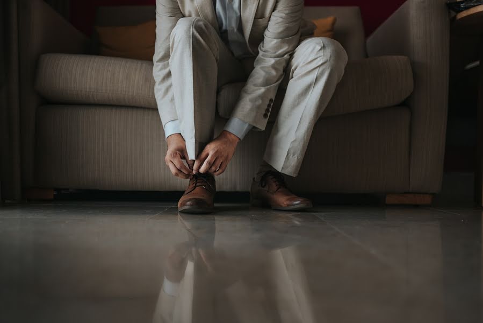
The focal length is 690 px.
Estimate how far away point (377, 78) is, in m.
2.29
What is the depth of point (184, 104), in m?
2.08
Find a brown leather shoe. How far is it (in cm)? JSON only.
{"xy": [276, 194], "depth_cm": 216.6}
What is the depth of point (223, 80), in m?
2.29
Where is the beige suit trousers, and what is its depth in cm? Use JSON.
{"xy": [224, 69], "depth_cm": 227.4}
